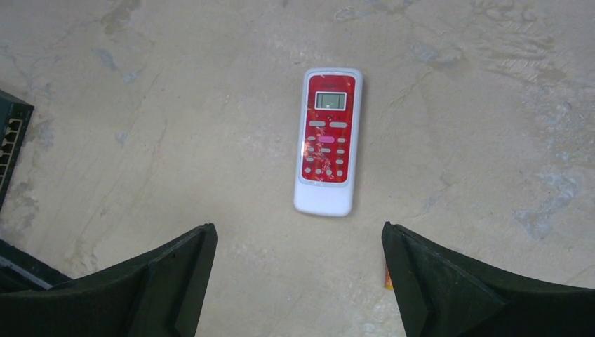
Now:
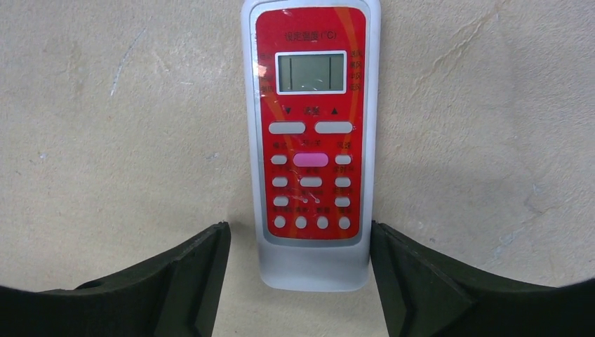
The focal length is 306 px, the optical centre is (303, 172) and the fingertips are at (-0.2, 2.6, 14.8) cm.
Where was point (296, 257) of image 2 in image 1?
[314, 191]
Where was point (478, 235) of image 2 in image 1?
[416, 196]
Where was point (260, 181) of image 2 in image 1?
[301, 148]
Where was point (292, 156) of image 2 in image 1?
[318, 137]
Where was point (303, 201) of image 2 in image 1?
[320, 160]
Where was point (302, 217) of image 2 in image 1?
[319, 169]
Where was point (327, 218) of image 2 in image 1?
[331, 170]
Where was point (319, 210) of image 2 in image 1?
[328, 166]
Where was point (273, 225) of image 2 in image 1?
[304, 171]
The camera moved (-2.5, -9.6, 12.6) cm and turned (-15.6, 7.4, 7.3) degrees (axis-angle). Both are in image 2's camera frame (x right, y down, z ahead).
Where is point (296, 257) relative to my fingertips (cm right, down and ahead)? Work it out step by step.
Match in image 1: (314, 191)
Lens distortion: small
Without the rotation = (314, 191) rotated by (15.6, -7.4, -7.3) degrees = (271, 108)
Parallax in y = 108 - 257 = -149 px
Pixels from centre = 108 - 172 = -64 px
Depth = (focal length × move down - pixels from centre × move ahead) / parallax = (306 × (-9.6) - (-64) × 12.6) / (-149) = (-2937.6 - (-806.4)) / (-149) = -2131.2 / (-149) = 14.3 cm
Right of the camera = (x - centre x) × depth / focal length = (296 - 303) × 14.3 / 306 = -0.3 cm
Down from the camera = (y - centre y) × depth / focal length = (257 - 172) × 14.3 / 306 = 4.0 cm
Offset = (right, down, depth) - fingertips = (-0.3, 4.0, 14.3) - (-0.2, 2.6, 14.8) = (-0.1, 1.4, -0.5) cm
Between the fingers? yes
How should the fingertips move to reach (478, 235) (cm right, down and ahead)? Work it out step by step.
Match in image 1: (416, 196)
Lens distortion: small
Without the rotation = (416, 196) rotated by (15.6, -7.4, -7.3) degrees = (371, 101)
Parallax in y = 101 - 235 = -134 px
Pixels from centre = 101 - 172 = -71 px
Depth = (focal length × move down - pixels from centre × move ahead) / parallax = (306 × (-9.6) - (-71) × 12.6) / (-134) = (-2937.6 - (-894.6)) / (-134) = -2043 / (-134) = 15.2 cm
Right of the camera = (x - centre x) × depth / focal length = (478 - 303) × 15.2 / 306 = 8.7 cm
Down from the camera = (y - centre y) × depth / focal length = (235 - 172) × 15.2 / 306 = 3.1 cm
Offset = (right, down, depth) - fingertips = (8.7, 3.1, 15.2) - (-0.2, 2.6, 14.8) = (8.9, 0.5, 0.4) cm
Between the fingers? no
